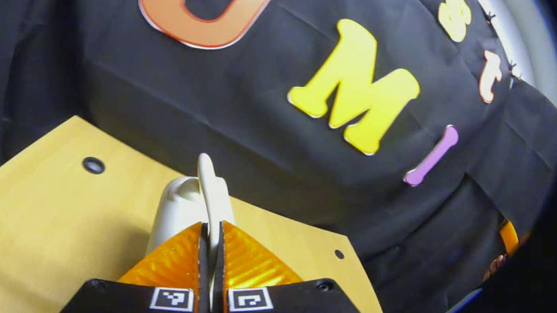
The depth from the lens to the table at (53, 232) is 212 mm.
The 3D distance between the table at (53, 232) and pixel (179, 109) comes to 390 mm.
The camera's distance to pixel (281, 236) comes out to 682 mm.
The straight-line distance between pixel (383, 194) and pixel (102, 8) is 1055 mm.
